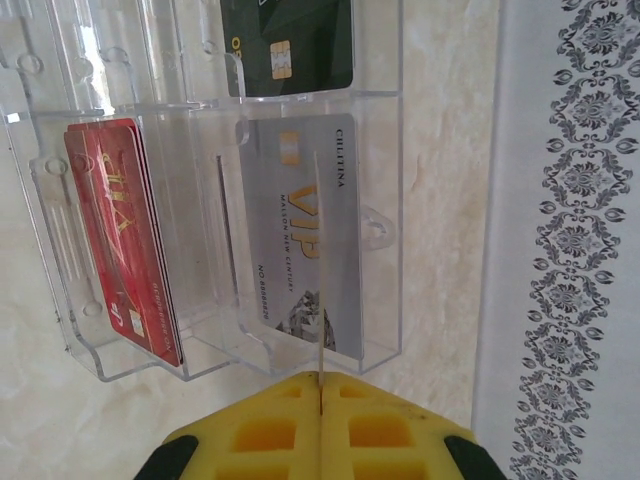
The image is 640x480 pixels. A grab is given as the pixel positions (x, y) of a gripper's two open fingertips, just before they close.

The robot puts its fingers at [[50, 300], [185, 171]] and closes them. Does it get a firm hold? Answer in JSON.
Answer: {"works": true}

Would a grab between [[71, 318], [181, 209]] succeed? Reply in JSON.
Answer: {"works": true}

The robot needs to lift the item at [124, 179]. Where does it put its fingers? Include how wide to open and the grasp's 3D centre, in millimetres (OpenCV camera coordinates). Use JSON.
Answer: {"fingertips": [[76, 257], [167, 236]], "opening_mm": 34, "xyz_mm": [-76, 1, 152]}

